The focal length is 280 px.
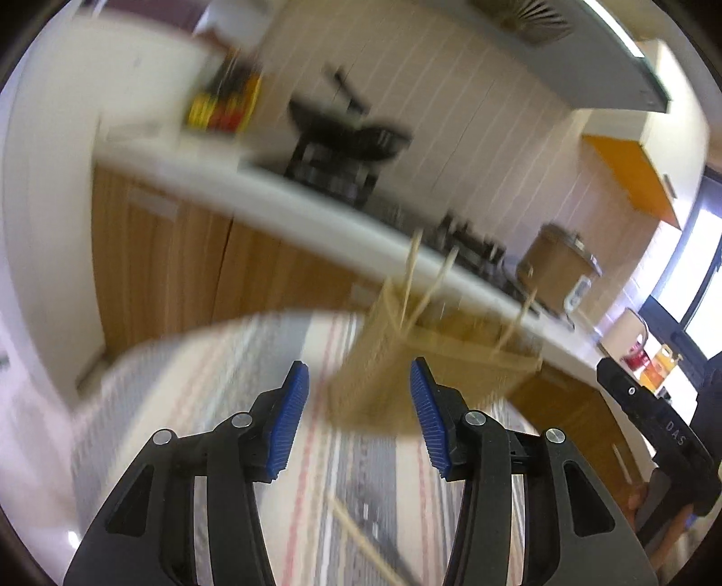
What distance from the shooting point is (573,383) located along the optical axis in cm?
58.0

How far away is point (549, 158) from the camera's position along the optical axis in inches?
31.21

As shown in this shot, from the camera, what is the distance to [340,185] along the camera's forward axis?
23.34 inches

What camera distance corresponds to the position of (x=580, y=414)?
632 millimetres

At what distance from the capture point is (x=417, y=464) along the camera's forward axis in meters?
0.259

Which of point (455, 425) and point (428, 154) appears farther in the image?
point (428, 154)

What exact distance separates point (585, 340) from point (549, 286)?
0.305 m

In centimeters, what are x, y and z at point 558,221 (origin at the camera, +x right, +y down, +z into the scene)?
(83.6, -32.6, 92.0)

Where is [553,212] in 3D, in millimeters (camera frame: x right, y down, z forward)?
(794, -356, 904)

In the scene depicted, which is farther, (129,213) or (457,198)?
(457,198)

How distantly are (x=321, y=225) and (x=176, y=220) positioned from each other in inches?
10.76

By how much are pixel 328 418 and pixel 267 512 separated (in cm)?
11.8

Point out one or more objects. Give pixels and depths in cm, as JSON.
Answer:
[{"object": "chopstick", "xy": [361, 536], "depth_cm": 17.3}]

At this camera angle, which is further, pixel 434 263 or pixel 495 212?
pixel 495 212

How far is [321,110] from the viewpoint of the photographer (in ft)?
1.512

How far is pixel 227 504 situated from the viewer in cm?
4.5

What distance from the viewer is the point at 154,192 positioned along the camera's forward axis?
1.206ft

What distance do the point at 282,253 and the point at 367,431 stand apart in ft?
0.992
